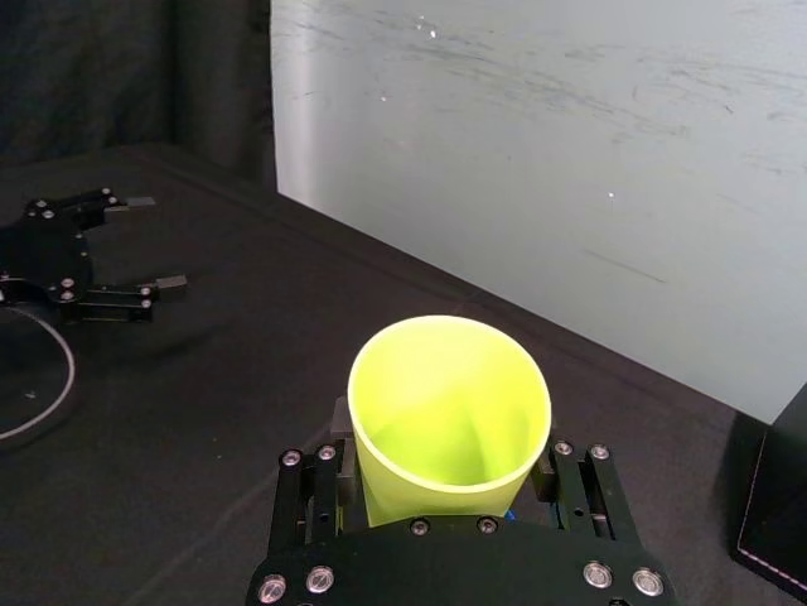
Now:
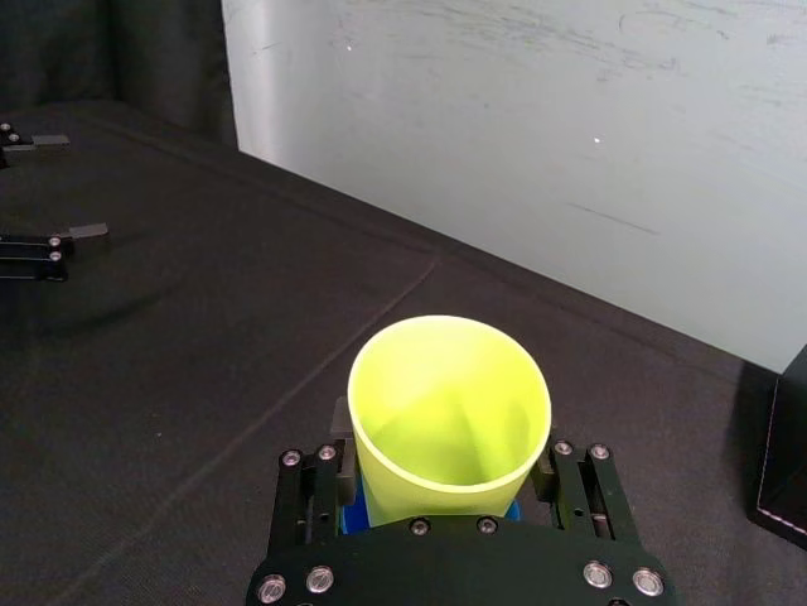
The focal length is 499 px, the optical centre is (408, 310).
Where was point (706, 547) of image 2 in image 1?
[691, 580]
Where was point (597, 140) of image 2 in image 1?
[611, 195]
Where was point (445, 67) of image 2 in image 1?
[472, 121]
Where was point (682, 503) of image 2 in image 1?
[672, 539]
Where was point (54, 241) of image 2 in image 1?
[145, 291]
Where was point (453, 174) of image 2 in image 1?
[476, 218]
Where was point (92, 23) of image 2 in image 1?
[157, 77]
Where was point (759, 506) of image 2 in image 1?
[739, 546]
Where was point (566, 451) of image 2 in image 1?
on the gripper
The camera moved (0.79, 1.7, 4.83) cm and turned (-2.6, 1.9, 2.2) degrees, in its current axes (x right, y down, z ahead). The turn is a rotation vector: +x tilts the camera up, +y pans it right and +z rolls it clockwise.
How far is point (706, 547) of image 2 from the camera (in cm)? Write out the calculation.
In image 1: (691, 580)
Lens distortion: small
Corrected for the turn = (691, 580) rotated by (2.6, -1.9, -2.2) degrees = (673, 537)
Disparity in x = 673 - 706 = -33 px
Pixels from centre = 673 - 408 = 265 px
Depth = (focal length * move right - pixels from centre * move ahead) / disparity = (499 * 0.79 - 265 * 4.83) / (-33) = (394.21 - 1279.95) / (-33) = -885.74 / (-33) = 26.8 cm
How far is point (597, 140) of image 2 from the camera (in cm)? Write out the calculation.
In image 1: (611, 195)
Lens distortion: small
Corrected for the turn = (611, 195) rotated by (2.6, -1.9, -2.2) degrees = (589, 165)
Disparity in y = 165 - 140 = 25 px
Pixels from centre = 165 - 310 = -145 px
Depth = (focal length * move down - pixels from centre * move ahead) / disparity = (499 * 1.7 - (-145) * 4.83) / 25 = (848.3 - (-700.35)) / 25 = 1548.65 / 25 = 61.9 cm
